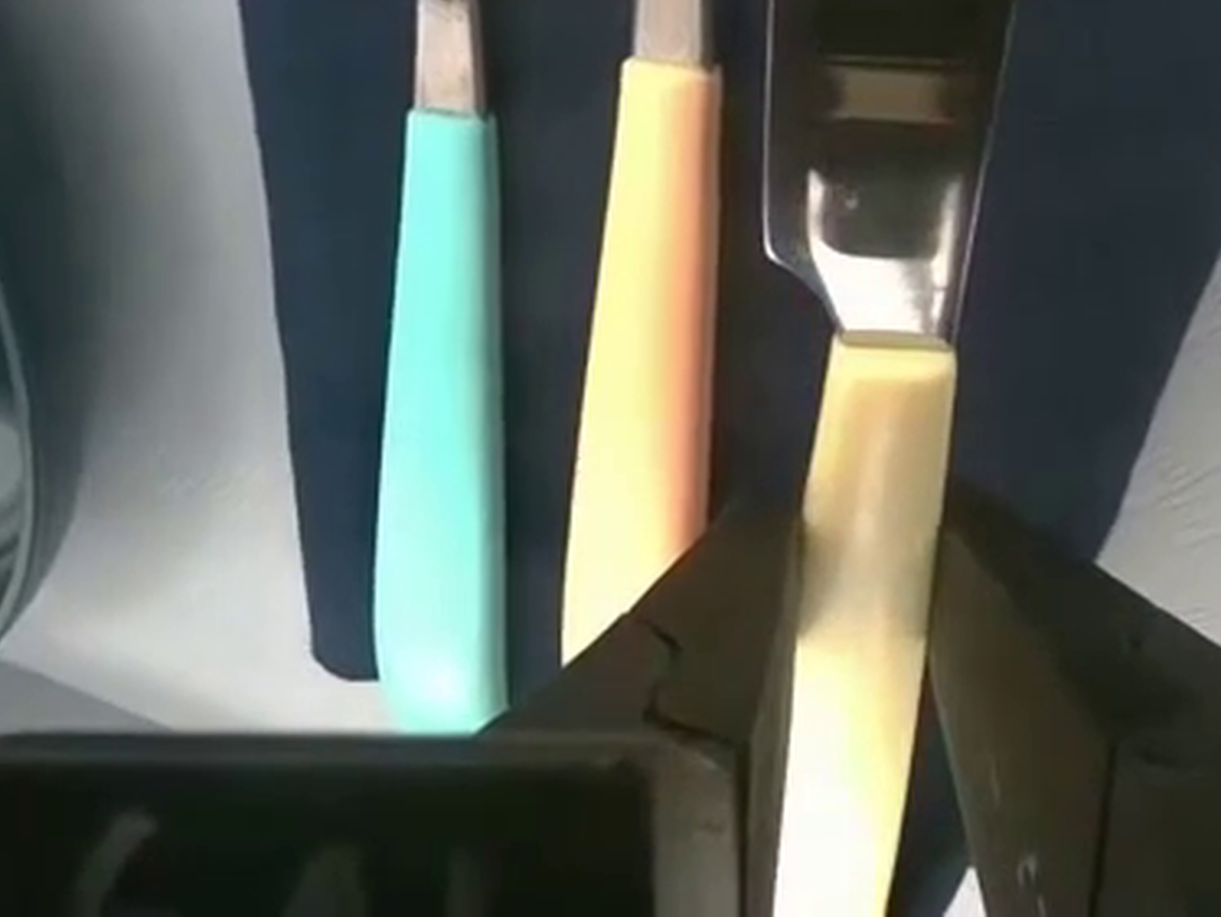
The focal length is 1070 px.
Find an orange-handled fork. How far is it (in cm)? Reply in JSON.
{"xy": [631, 331], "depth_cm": 12.3}
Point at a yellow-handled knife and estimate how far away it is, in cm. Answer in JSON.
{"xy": [892, 37], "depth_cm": 9.5}
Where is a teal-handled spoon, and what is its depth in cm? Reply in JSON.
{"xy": [442, 363], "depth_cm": 13.9}
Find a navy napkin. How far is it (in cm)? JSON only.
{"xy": [1186, 102], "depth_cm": 9.7}
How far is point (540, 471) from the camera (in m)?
0.144
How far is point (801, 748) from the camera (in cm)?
10.3
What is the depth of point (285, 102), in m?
0.138
